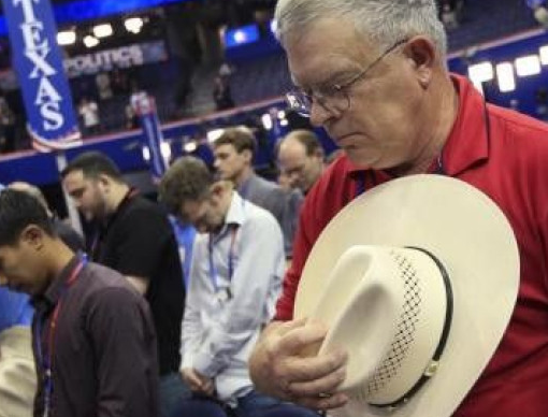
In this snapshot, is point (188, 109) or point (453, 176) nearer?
point (453, 176)

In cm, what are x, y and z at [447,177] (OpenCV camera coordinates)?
(25, -4, 123)

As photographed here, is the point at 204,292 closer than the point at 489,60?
Yes

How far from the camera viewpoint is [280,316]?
1.51m

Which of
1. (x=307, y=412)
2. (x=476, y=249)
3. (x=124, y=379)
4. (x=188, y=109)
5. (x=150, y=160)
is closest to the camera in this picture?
(x=476, y=249)

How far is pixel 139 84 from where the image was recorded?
93.3 ft

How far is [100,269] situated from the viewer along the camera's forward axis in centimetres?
256

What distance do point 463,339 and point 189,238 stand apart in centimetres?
436

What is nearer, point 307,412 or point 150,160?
point 307,412

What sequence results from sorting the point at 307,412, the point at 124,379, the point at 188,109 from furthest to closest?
the point at 188,109, the point at 307,412, the point at 124,379

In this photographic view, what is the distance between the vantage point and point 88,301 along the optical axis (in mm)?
2447

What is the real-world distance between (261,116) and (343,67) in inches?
725

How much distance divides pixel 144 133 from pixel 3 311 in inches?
541

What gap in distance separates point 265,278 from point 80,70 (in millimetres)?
25827

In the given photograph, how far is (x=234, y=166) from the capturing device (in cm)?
522

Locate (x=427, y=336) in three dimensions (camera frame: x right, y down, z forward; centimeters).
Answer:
(21, 18, 118)

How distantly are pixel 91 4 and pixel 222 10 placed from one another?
15.2 ft

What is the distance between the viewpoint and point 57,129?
9167 mm

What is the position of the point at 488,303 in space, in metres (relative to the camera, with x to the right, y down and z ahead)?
(0.30, 0.13, 1.17)

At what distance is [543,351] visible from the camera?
3.97ft

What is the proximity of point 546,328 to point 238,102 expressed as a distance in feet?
81.6

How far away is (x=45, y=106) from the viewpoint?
9239 mm

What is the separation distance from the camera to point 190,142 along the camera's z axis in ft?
65.8
